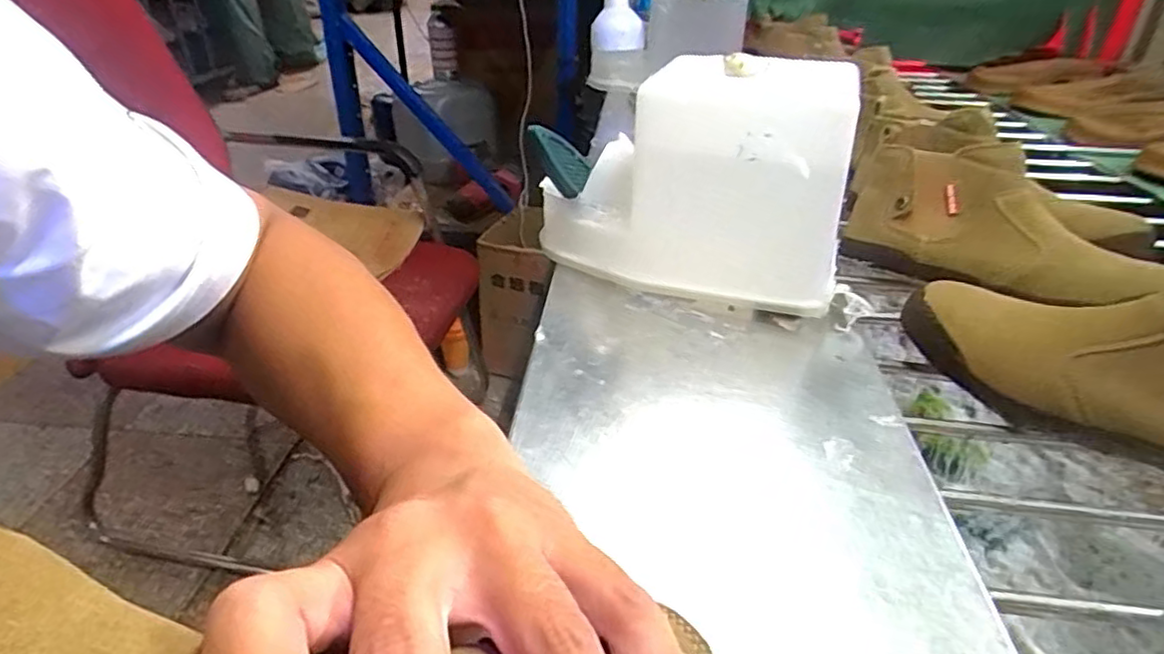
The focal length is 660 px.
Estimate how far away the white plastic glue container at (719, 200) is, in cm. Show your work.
Opposite edges: (541, 184), (845, 184)
Physical span ≈ 24.6 cm
Apparent span = 845 − 541 = 304 px
Distance from the camera = focal length × physical span ÷ apparent span = 660 × 24.6 ÷ 304 = 53.4 cm
